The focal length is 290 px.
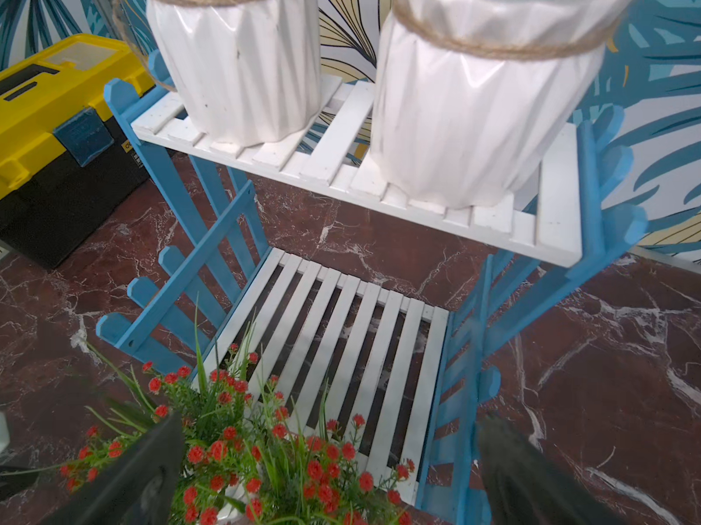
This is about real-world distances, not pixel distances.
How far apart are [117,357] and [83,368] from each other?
4.2cm

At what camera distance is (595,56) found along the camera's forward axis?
0.11 meters

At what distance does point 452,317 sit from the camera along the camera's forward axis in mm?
405

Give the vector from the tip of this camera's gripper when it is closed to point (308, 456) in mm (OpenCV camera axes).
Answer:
(-22, 69, 98)

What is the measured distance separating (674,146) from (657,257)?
17.4cm

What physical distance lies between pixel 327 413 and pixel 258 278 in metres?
0.20

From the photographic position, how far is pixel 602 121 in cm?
17.9

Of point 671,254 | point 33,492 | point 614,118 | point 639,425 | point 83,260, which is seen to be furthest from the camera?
point 671,254

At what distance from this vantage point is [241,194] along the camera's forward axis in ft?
1.10

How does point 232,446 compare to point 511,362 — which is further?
point 511,362

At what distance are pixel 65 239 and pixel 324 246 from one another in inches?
16.13

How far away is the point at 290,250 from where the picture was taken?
0.47 meters

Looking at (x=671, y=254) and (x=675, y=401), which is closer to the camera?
(x=675, y=401)

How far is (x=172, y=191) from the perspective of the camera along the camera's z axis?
0.812ft

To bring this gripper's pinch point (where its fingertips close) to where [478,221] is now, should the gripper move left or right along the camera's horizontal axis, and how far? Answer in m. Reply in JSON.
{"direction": "right", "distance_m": 0.070}

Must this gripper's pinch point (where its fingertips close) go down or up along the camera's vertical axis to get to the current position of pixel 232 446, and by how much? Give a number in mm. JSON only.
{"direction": "down", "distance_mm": 71}

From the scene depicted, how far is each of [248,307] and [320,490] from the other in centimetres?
26.1

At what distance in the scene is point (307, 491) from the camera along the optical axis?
0.18m

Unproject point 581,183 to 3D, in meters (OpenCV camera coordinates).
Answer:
(0.124, -0.040, 0.168)

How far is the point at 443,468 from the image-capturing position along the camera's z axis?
334 millimetres

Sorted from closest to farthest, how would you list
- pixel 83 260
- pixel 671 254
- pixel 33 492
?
pixel 33 492 < pixel 83 260 < pixel 671 254

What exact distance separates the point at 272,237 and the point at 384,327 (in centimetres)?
23.2

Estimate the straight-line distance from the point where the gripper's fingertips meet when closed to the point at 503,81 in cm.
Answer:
12.7

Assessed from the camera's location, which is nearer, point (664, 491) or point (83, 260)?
point (664, 491)

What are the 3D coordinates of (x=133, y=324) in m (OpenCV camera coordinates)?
(-0.193, 0.052, 0.249)

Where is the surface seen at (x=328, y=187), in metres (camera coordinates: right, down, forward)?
(-0.013, -0.040, 0.168)

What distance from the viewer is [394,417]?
1.119 feet
